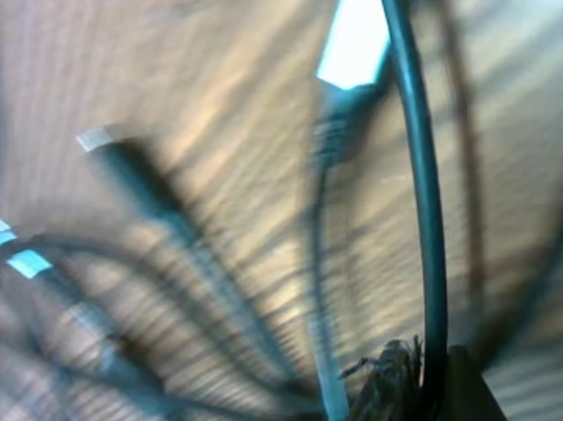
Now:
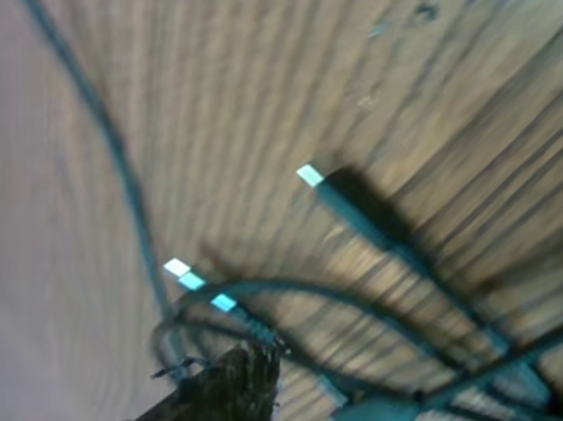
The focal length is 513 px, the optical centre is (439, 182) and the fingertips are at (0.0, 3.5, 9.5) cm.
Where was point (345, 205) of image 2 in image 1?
[130, 173]
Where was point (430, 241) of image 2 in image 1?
[201, 216]
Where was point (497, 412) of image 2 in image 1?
[242, 399]
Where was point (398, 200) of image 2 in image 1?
[177, 175]
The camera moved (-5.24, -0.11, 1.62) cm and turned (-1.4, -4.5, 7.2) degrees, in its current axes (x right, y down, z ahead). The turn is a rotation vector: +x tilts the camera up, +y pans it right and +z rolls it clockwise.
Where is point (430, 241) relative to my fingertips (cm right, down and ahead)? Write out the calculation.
Same point in image 1: (201, 216)
Lens distortion: small
With the camera's turn undone = (201, 216) rotated by (1.4, 4.5, -7.2) degrees = (254, 229)
Shift in x = 254 − 430 = -176 px
Pixels from centre = 254 − 439 = -185 px
Depth = (focal length × move right − pixels from centre × move ahead) ÷ shift = (513 × (-5.24) − (-185) × 1.62) ÷ (-176) = (-2688.12 − (-299.7)) ÷ (-176) = -2388.42 ÷ (-176) = 13.6 cm
Right of the camera = (x − centre x) × depth ÷ focal length = (430 − 439) × 13.6 ÷ 513 = -0.2 cm
Down from the camera = (y − centre y) × depth ÷ focal length = (241 − 182) × 13.6 ÷ 513 = 1.6 cm
From the fingertips = (right, down, depth) − fingertips = (-0.2, 1.6, 13.6) − (0.0, 3.5, 9.5) = (-0.2, -1.9, 4.1) cm
Between the fingers? no
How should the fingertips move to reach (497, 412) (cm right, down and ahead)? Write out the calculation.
Same point in image 1: (242, 399)
Lens distortion: small
With the camera's turn undone = (242, 399) rotated by (1.4, 4.5, -7.2) degrees = (315, 399)
Shift in x = 315 − 497 = -182 px
Pixels from centre = 315 − 439 = -124 px
Depth = (focal length × move right − pixels from centre × move ahead) ÷ shift = (513 × (-5.24) − (-124) × 1.62) ÷ (-182) = (-2688.12 − (-200.88)) ÷ (-182) = -2487.24 ÷ (-182) = 13.7 cm
Right of the camera = (x − centre x) × depth ÷ focal length = (497 − 439) × 13.7 ÷ 513 = 1.5 cm
Down from the camera = (y − centre y) × depth ÷ focal length = (412 − 182) × 13.7 ÷ 513 = 6.1 cm
From the fingertips = (right, down, depth) − fingertips = (1.5, 6.1, 13.7) − (0.0, 3.5, 9.5) = (1.5, 2.6, 4.2) cm
Between the fingers? no
